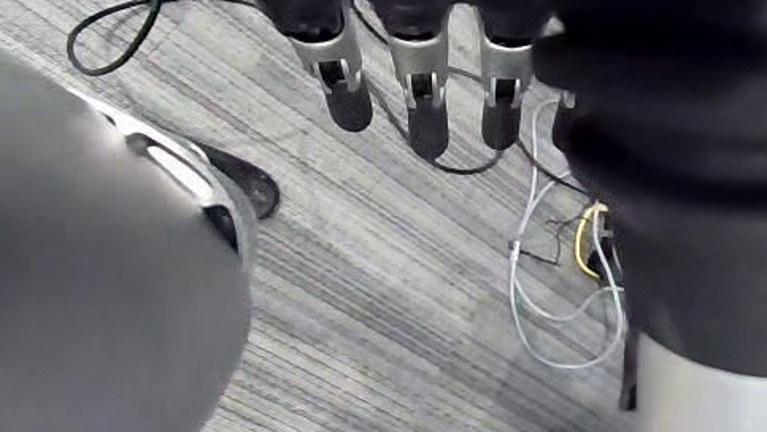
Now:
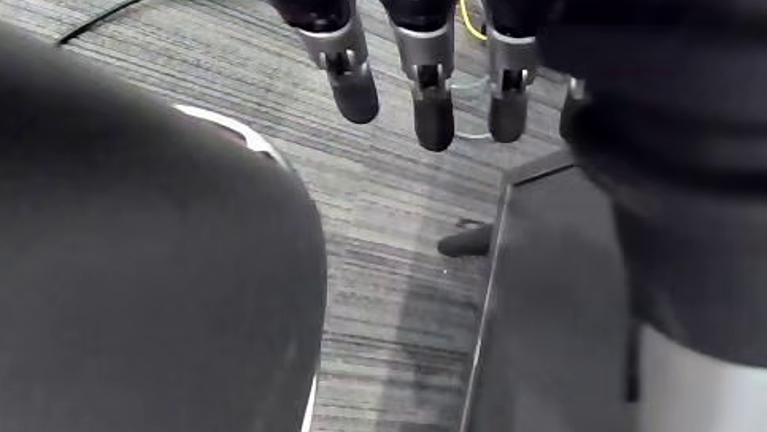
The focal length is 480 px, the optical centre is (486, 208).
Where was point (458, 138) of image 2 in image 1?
[533, 357]
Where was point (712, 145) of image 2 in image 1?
on the gripper
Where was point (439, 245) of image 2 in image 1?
out of view
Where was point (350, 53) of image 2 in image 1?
on the gripper
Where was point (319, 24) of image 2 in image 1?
on the gripper
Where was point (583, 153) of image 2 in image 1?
on the gripper
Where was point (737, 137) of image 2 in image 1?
on the gripper
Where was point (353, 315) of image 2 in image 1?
out of view
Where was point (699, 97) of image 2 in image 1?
on the gripper
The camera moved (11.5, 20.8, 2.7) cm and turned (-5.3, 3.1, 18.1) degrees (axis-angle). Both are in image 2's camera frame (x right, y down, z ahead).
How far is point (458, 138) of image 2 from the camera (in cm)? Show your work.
In image 1: (533, 357)
Lens distortion: small
Without the rotation = (533, 357) rotated by (5.3, -3.1, -18.1) degrees = (542, 292)
Parallax in y = 292 - 138 = 154 px
Pixels from centre = 292 - 208 = 84 px
Depth = (focal length * move down - pixels from centre * move ahead) / parallax = (480 * 20.8 - 84 * 2.7) / 154 = (9984 - 226.8) / 154 = 9757.2 / 154 = 63.4 cm
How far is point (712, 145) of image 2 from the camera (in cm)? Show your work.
In image 1: it moves with the camera, so can't triangulate
Depth ~ 5.5 cm
